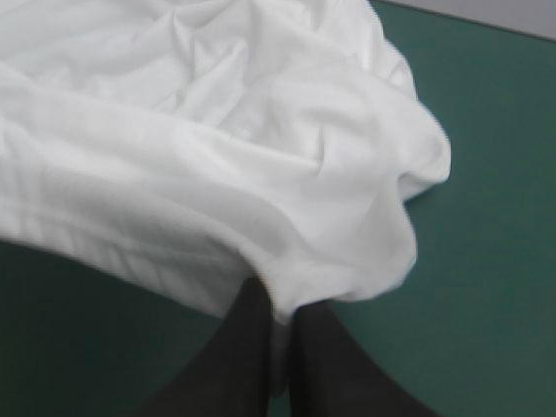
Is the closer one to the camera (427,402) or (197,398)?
(197,398)

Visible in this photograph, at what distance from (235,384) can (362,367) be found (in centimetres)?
2.1

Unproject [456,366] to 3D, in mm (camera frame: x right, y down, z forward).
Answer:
(105, 93, 298)

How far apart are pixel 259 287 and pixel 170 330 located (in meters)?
0.211

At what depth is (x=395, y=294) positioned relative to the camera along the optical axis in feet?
1.009

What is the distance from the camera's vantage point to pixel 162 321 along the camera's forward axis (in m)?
0.307

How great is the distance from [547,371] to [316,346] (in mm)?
266

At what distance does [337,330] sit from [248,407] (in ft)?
0.091

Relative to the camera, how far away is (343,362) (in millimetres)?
83

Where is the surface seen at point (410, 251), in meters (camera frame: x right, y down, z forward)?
(0.083, 0.027, 0.310)

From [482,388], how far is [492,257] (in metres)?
0.077

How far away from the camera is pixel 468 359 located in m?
0.299

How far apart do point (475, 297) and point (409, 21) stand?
0.197 meters

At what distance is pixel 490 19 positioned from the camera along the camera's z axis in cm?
35.3

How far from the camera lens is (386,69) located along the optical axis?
335 mm

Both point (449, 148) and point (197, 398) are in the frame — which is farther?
point (449, 148)

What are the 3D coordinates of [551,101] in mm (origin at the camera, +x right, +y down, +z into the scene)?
(185, -72, 332)

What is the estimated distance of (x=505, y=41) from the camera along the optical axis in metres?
0.345

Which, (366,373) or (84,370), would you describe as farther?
(84,370)

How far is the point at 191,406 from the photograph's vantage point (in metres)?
0.069

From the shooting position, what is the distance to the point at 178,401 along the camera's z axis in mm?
71
